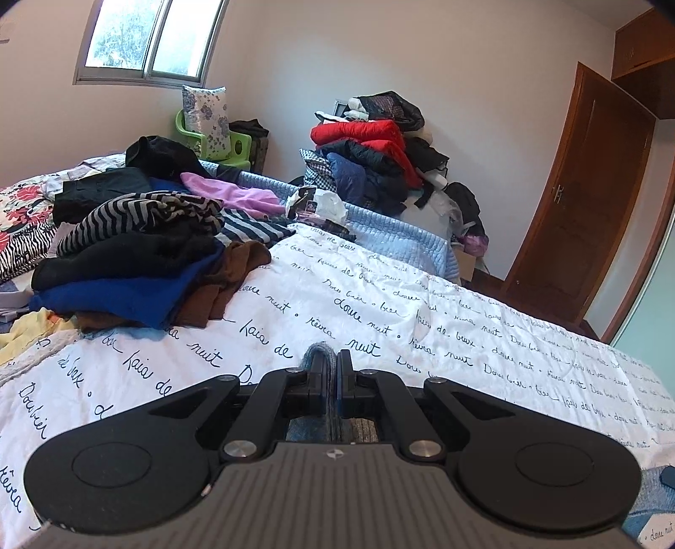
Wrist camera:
### What depth does the camera see point (100, 302) at?
0.30 meters

### What's the 3D distance point (100, 302) to point (293, 94)?
2.52 meters

### Range to point (293, 94)?
2.26 meters

### So is point (267, 21) further from the camera than 3.8 meters, would you say?
no

